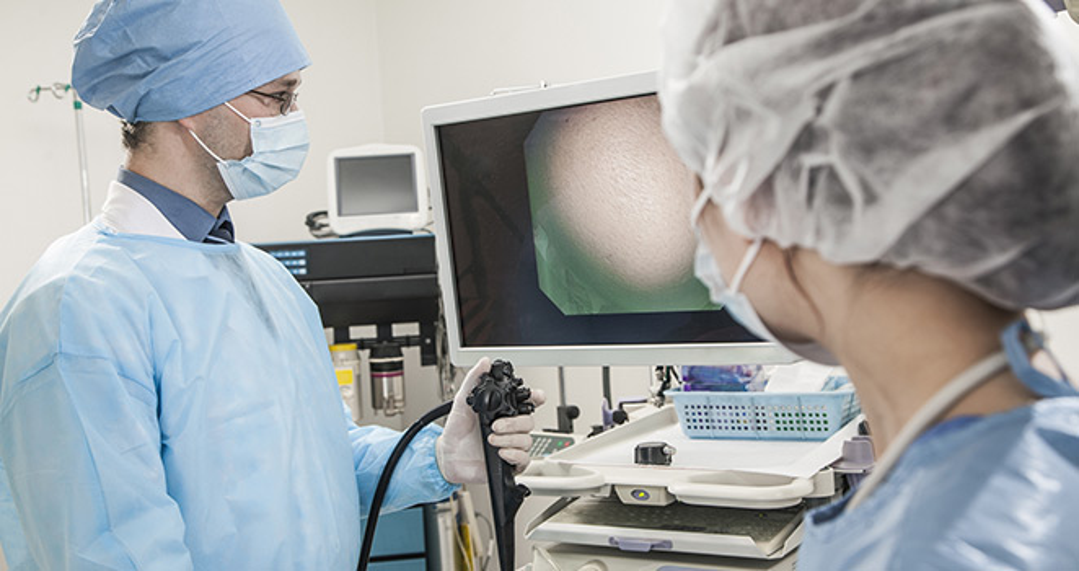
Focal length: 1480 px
The true length of the blue plastic basket near (765, 415), not its pixel size, is 0.27 metres.
The distance between the lens and the white tray near (693, 465) is 2.04 metres.
The estimated depth of the blue plastic basket near (765, 415) from the camera is 2.19 metres.
